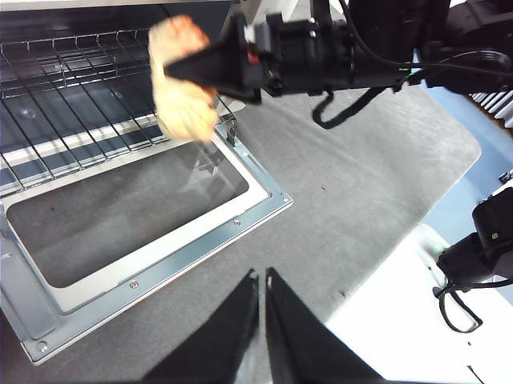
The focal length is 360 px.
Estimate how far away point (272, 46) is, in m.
0.279
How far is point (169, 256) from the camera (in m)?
0.334
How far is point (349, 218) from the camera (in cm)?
52.5
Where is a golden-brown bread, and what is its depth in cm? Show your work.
Pixel: (186, 114)
Edges: (176, 16), (189, 139)
Span in the image = sqrt((189 - 176)**2 + (139 - 16)**2) = 124 px
Physical span ~ 9.9 cm
Depth = focal length * physical span / span in the image = 360 * 9.9 / 124 = 28.7 cm
